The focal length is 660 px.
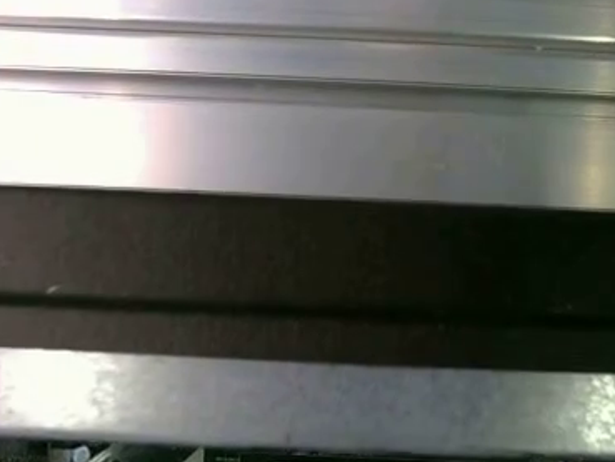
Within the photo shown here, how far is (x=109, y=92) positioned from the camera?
0.229m

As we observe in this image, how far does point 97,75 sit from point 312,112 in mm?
74

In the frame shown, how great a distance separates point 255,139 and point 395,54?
5.5 cm

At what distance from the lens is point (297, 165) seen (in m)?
0.223

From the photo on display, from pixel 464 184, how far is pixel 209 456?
0.389 ft

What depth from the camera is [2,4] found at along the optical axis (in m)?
0.229

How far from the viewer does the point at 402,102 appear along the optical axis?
0.732 ft

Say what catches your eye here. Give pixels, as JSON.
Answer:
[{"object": "brighter grey metal edge strip", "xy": [324, 404]}]

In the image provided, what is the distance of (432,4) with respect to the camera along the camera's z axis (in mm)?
220

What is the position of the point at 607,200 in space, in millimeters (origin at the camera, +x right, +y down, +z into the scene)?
(101, -10, 216)

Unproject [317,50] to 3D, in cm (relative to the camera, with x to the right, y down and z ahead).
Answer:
(0.4, -6.1, 22.5)

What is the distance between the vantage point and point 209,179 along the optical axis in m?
0.224

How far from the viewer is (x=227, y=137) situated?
22.5cm

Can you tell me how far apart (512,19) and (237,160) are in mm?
104

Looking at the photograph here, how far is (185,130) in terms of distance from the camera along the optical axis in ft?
0.741
